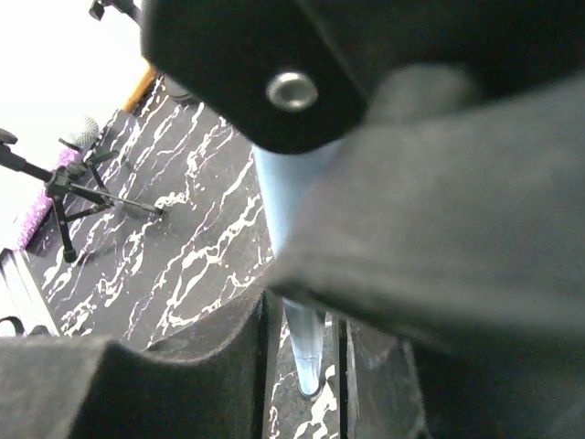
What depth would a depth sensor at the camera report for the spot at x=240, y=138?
0.468 m
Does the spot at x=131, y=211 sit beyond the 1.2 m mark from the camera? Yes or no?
no
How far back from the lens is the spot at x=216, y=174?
0.470 m
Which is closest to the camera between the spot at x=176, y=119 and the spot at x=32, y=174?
the spot at x=32, y=174
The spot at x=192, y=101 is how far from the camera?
0.551 m
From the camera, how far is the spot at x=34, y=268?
0.630 m
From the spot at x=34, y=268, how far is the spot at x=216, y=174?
0.364 m
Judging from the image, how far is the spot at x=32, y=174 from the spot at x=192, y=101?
0.208 m
